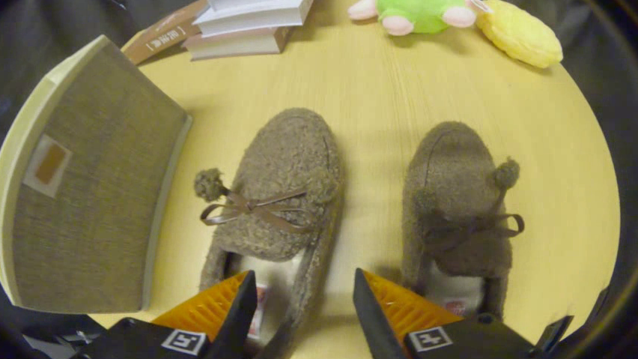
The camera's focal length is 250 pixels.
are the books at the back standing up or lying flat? The books are lying flat.
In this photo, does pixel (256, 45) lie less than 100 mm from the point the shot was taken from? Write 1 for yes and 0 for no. 0
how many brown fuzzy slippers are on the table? two
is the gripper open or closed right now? The gripper is open.
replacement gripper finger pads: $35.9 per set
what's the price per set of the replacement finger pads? $35.9 per set
